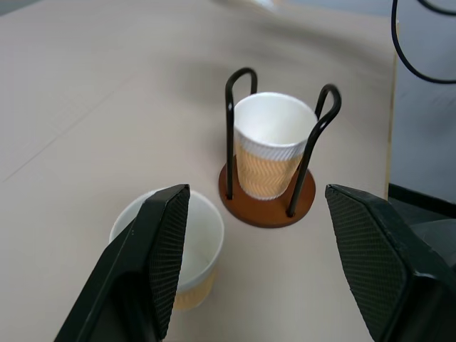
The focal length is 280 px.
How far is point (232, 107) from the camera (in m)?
0.221
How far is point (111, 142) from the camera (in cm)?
35.5
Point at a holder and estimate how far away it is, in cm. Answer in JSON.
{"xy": [278, 213], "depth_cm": 28.3}
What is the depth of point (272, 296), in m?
0.240
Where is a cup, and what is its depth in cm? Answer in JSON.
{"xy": [274, 124], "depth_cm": 26.9}
